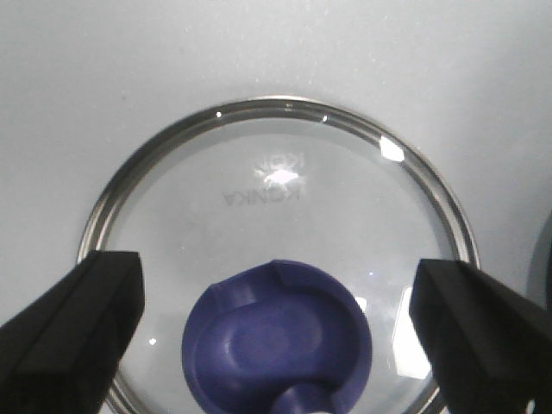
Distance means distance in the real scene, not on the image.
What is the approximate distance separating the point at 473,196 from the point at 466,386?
127 millimetres

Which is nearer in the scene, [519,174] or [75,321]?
[75,321]

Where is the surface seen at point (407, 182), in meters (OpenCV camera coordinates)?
(0.058, -0.002, 0.188)

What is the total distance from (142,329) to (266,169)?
9.4 centimetres

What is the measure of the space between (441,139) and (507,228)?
50mm

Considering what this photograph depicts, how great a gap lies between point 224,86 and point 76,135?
0.070m

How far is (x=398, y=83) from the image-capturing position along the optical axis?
7.30 inches

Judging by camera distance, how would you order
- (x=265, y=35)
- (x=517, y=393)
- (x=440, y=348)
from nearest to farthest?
(x=517, y=393) → (x=440, y=348) → (x=265, y=35)

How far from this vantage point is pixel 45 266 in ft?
0.642

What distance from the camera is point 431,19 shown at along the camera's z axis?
18.2cm

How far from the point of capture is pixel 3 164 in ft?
0.631

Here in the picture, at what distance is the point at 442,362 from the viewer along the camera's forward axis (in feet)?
0.289

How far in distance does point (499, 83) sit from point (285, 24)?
0.314 feet

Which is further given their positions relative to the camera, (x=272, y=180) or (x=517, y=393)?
(x=272, y=180)

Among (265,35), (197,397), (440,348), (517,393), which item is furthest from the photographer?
(265,35)

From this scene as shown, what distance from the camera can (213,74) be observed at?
0.612 feet

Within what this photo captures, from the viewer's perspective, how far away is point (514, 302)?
82 millimetres

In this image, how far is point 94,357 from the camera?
78 mm

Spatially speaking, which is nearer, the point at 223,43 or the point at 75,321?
the point at 75,321

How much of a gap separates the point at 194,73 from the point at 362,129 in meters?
0.078

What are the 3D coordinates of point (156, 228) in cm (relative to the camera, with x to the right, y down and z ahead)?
(-5.5, 1.9, 19.3)

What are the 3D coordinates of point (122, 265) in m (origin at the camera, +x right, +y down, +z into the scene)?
(-0.036, 0.018, 0.098)

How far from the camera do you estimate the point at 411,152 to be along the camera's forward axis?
0.187m
